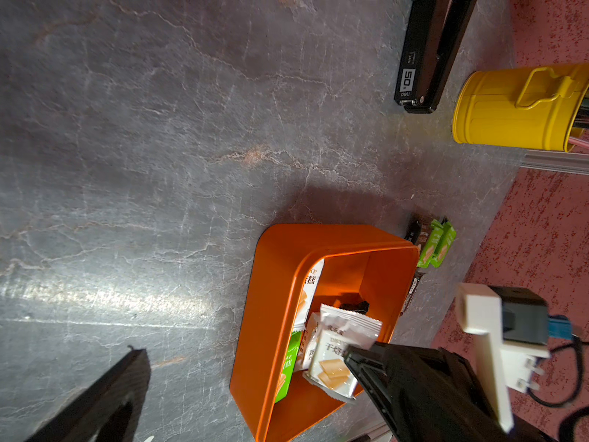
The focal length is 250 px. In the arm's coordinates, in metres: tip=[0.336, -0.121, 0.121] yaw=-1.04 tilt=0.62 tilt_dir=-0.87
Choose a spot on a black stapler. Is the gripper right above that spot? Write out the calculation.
Black stapler: at (438, 20)
Spot straight below the gripper: (180, 246)
Gap right in the image ~ 0.245 m
Gap up in the image ~ 0.157 m
Image right, in the arm's axes = (cos(yaw), sin(yaw)) = (cos(-1.04), sin(-1.04)) = (0.506, -0.862)
Image up, in the arm's axes = (-sin(yaw), cos(yaw)) = (0.862, 0.506)
Move = gap right * image right + gap up * image up = 0.245 * (0.506, -0.862) + 0.157 * (0.862, 0.506) = (0.259, -0.132) m
Goal = tip + move = (0.336, -0.121) + (0.259, -0.132) = (0.595, -0.253) m
Distance to move = sqrt(0.259**2 + (-0.132)**2) = 0.291 m
Lined up (within 0.02 m)? 0.291 >= 0.02, so no
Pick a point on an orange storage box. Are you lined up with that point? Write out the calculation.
Orange storage box: at (379, 260)
Spot straight below the gripper: (180, 246)
Gap right in the image ~ 0.235 m
Gap up in the image ~ -0.079 m
Image right, in the arm's axes = (cos(yaw), sin(yaw)) = (cos(-1.04), sin(-1.04)) = (0.506, -0.862)
Image up, in the arm's axes = (-sin(yaw), cos(yaw)) = (0.862, 0.506)
Move = gap right * image right + gap up * image up = 0.235 * (0.506, -0.862) + (-0.079) * (0.862, 0.506) = (0.051, -0.243) m
Goal = tip + move = (0.336, -0.121) + (0.051, -0.243) = (0.387, -0.364) m
Distance to move = sqrt(0.051**2 + (-0.243)**2) = 0.248 m
Lined up (within 0.02 m)? 0.248 >= 0.02, so no
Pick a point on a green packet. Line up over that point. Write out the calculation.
Green packet: at (438, 229)
Spot straight below the gripper: (180, 246)
Gap right in the image ~ 0.406 m
Gap up in the image ~ -0.083 m (as if seen from straight overhead; perspective puts the point's pixel above the landing spot)
Image right, in the arm's axes = (cos(yaw), sin(yaw)) = (cos(-1.04), sin(-1.04)) = (0.506, -0.862)
Image up, in the arm's axes = (-sin(yaw), cos(yaw)) = (0.862, 0.506)
Move = gap right * image right + gap up * image up = 0.406 * (0.506, -0.862) + (-0.083) * (0.862, 0.506) = (0.134, -0.392) m
Goal = tip + move = (0.336, -0.121) + (0.134, -0.392) = (0.470, -0.513) m
Distance to move = sqrt(0.134**2 + (-0.392)**2) = 0.414 m
Lined up before moving (within 0.02 m)? 0.414 >= 0.02, so no
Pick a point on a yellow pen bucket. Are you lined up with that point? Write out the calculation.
Yellow pen bucket: at (517, 106)
Spot straight below the gripper: (180, 246)
Gap right in the image ~ 0.374 m
Gap up in the image ~ 0.090 m
Image right, in the arm's axes = (cos(yaw), sin(yaw)) = (cos(-1.04), sin(-1.04)) = (0.506, -0.862)
Image up, in the arm's axes = (-sin(yaw), cos(yaw)) = (0.862, 0.506)
Move = gap right * image right + gap up * image up = 0.374 * (0.506, -0.862) + 0.090 * (0.862, 0.506) = (0.267, -0.277) m
Goal = tip + move = (0.336, -0.121) + (0.267, -0.277) = (0.603, -0.398) m
Distance to move = sqrt(0.267**2 + (-0.277)**2) = 0.385 m
Lined up (within 0.02 m)? 0.385 >= 0.02, so no
